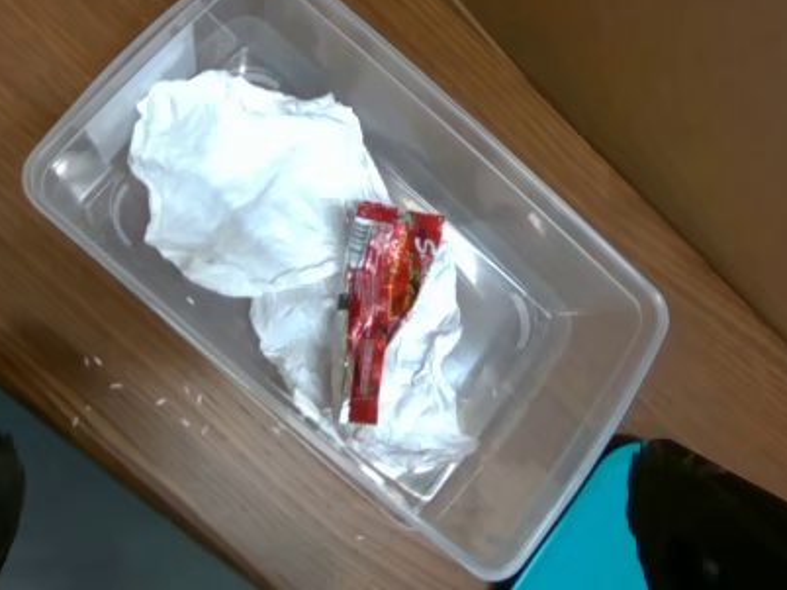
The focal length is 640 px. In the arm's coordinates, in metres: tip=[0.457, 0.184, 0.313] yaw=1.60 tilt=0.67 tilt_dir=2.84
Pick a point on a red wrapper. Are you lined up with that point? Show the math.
Red wrapper: at (394, 236)
Going straight down, the gripper lands at: (200, 375)
Gap right in the picture: about 0.114 m
Gap up in the picture: about 0.087 m
Picture right, in the arm's axes = (cos(yaw), sin(yaw)) = (cos(1.60), sin(1.60)) = (-0.029, 1.000)
Picture up, in the arm's axes = (-sin(yaw), cos(yaw)) = (-1.000, -0.029)
Move = gap right * picture right + gap up * picture up = 0.114 * (-0.029, 1.000) + 0.087 * (-1.000, -0.029) = (-0.090, 0.111) m
Target = tip + move = (0.457, 0.184) + (-0.090, 0.111) = (0.367, 0.295) m
Distance to move = sqrt((-0.090)^2 + 0.111^2) = 0.143 m
Lined up (within 0.02 m)? 0.143 >= 0.02, so no
